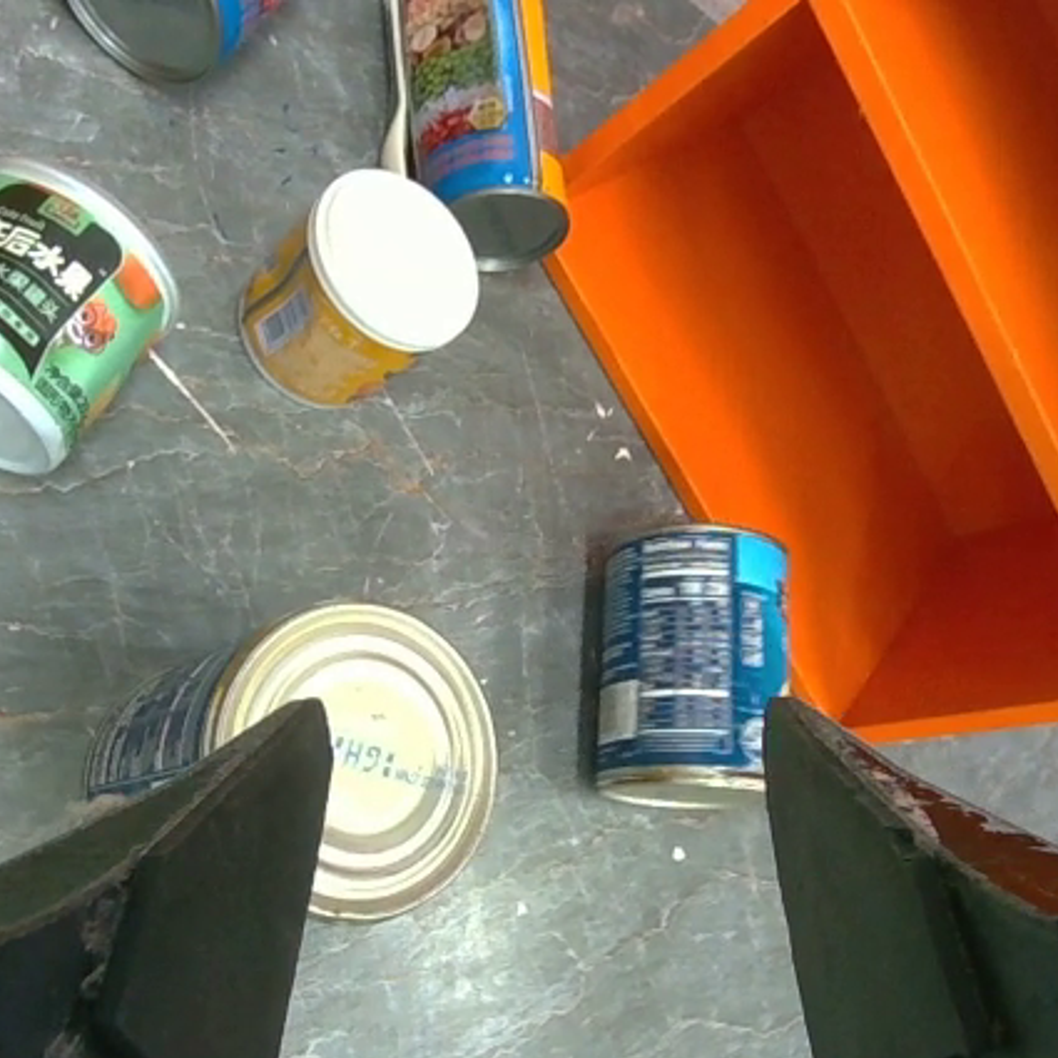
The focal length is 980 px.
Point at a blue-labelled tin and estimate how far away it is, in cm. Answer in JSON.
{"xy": [484, 135], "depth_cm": 40.9}
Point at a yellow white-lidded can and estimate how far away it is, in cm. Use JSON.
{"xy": [369, 285], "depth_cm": 33.5}
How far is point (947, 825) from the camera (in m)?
0.09
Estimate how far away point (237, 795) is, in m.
0.11
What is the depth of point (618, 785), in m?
0.42
